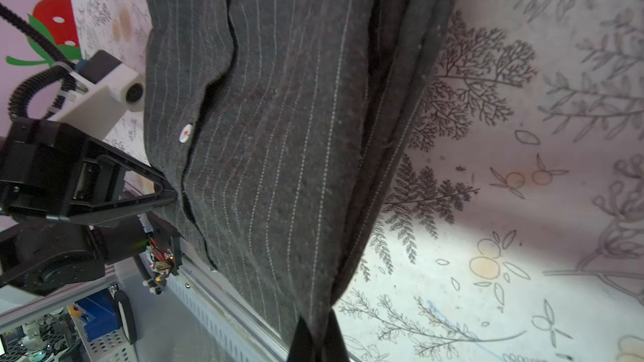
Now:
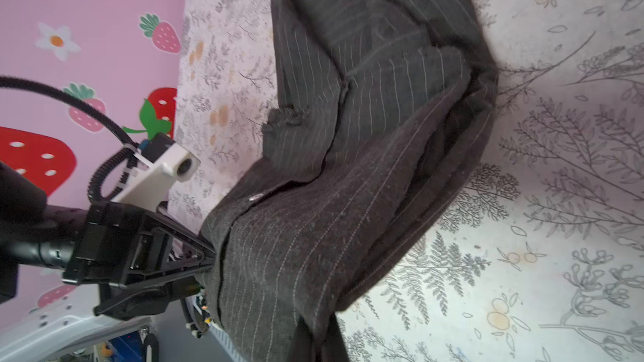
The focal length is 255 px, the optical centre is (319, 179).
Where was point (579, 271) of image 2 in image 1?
[621, 191]
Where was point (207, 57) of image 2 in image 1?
out of view
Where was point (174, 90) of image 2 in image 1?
[67, 0]
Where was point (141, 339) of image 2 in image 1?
[112, 296]
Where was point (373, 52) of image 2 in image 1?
out of view
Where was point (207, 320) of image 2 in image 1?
[160, 277]
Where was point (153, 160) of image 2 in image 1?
moved
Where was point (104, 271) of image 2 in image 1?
moved
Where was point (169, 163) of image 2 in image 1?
moved
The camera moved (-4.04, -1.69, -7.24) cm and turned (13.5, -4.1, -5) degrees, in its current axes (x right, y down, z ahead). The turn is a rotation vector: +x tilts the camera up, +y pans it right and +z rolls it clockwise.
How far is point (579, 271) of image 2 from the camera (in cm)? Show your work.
Match in image 1: (621, 191)
Lens distortion: small
Corrected for the turn = (621, 191) rotated by (-13.5, 4.1, 5) degrees = (683, 289)
Disparity in x = 683 - 579 = 104 px
Pixels from centre = 683 - 319 = 364 px
Depth = (focal length * move right - pixels from centre * move ahead) / disparity = (255 * (-4.04) - 364 * (-7.24)) / 104 = (-1030.2 - (-2635.36)) / 104 = 1605.16 / 104 = 15.4 cm
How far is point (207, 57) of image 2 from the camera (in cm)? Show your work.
Match in image 1: out of view, so can't triangulate
Depth: about 50.9 cm
